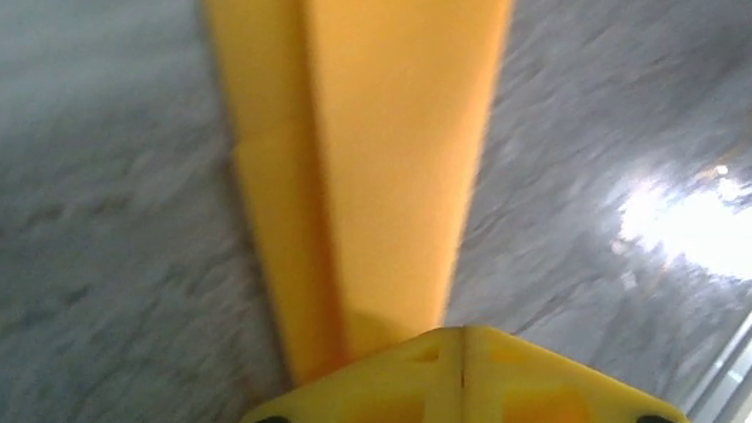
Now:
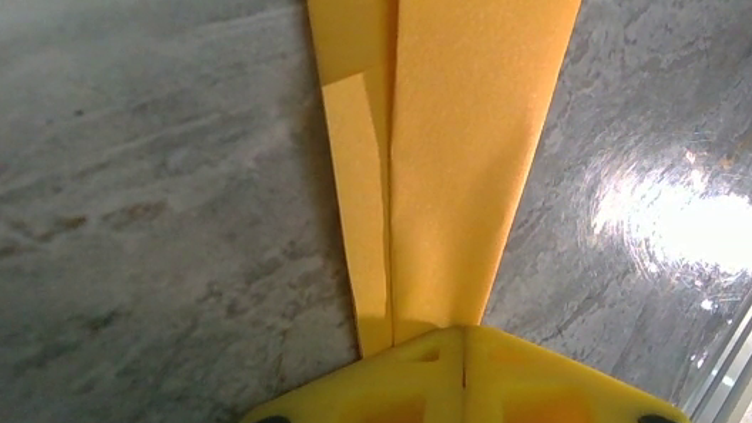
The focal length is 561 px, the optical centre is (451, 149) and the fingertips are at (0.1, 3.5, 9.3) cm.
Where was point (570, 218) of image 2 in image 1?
[531, 222]
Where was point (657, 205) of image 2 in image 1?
[630, 212]
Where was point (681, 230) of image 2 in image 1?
[660, 236]
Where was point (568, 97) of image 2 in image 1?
[522, 111]
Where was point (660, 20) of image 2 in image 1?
[624, 38]
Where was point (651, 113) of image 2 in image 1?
[618, 124]
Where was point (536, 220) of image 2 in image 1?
[492, 224]
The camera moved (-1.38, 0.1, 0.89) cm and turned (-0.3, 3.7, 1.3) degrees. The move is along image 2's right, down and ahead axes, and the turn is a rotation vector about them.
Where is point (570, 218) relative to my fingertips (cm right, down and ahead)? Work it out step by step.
Same point in image 1: (531, 222)
Lens distortion: small
Without the rotation = (531, 222) rotated by (0.3, -3.7, -1.3) degrees = (496, 217)
Shift in x = 496 − 570 = -74 px
Pixels from centre = 496 − 451 = 45 px
Depth = (focal length × move right − pixels from centre × move ahead) / shift = (561 × (-1.38) − 45 × 0.89) / (-74) = (-774.18 − 40.05) / (-74) = -814.23 / (-74) = 11.0 cm
Right of the camera = (x − centre x) × depth / focal length = (570 − 451) × 11.0 / 561 = 2.3 cm
Down from the camera = (y − centre y) × depth / focal length = (218 − 149) × 11.0 / 561 = 1.4 cm
From the fingertips = (right, down, depth) − fingertips = (2.3, 1.4, 11.0) − (0.1, 3.5, 9.3) = (2.2, -2.1, 1.7) cm
Would closing now pinch that exact spot? no
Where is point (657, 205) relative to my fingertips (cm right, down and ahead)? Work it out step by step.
Same point in image 1: (630, 212)
Lens distortion: small
Without the rotation = (630, 212) rotated by (0.3, -3.7, -1.3) degrees = (592, 204)
Shift in x = 592 − 657 = -65 px
Pixels from centre = 592 − 451 = 141 px
Depth = (focal length × move right − pixels from centre × move ahead) / shift = (561 × (-1.38) − 141 × 0.89) / (-65) = (-774.18 − 125.49) / (-65) = -899.67 / (-65) = 13.8 cm
Right of the camera = (x − centre x) × depth / focal length = (657 − 451) × 13.8 / 561 = 5.1 cm
Down from the camera = (y − centre y) × depth / focal length = (205 − 149) × 13.8 / 561 = 1.4 cm
From the fingertips = (right, down, depth) − fingertips = (5.1, 1.4, 13.8) − (0.1, 3.5, 9.3) = (5.0, -2.1, 4.5) cm
Would closing now pinch that exact spot? no
